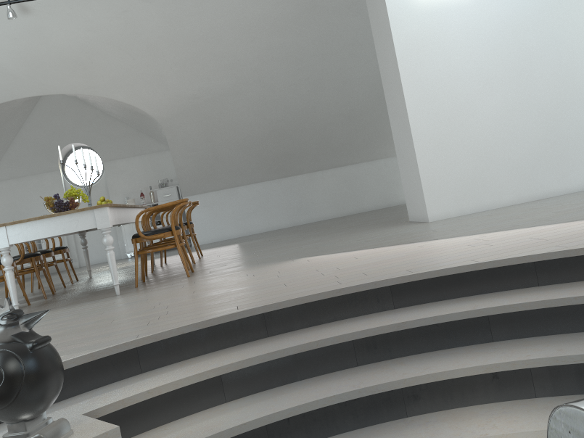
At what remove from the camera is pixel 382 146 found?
11.7m

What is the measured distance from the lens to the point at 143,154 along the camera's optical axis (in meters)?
12.2

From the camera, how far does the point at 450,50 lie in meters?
6.87

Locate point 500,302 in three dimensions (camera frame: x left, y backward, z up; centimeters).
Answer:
(-105, -328, -42)

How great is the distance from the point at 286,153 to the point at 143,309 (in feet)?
23.6

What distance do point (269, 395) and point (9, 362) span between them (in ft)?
4.03

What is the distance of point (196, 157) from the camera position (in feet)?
35.5

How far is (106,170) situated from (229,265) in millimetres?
6624

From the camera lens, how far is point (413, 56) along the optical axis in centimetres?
682

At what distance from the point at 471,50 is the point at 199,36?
150 inches

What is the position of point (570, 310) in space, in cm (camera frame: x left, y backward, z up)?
(-133, -312, -43)

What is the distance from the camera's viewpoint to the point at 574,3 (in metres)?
7.03

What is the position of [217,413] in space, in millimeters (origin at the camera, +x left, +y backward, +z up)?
(339, -2948, -882)

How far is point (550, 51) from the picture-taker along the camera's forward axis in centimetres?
700

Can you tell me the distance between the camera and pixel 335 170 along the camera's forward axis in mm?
11915

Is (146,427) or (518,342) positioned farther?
(518,342)

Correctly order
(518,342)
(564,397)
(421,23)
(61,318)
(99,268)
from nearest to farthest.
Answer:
1. (564,397)
2. (518,342)
3. (61,318)
4. (421,23)
5. (99,268)

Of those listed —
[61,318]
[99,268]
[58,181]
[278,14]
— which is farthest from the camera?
[58,181]

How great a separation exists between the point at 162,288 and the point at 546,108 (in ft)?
14.9

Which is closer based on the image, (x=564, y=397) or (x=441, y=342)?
(x=564, y=397)

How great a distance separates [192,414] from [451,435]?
1161 mm

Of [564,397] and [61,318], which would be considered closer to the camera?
[564,397]

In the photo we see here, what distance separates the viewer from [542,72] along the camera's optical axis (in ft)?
22.9
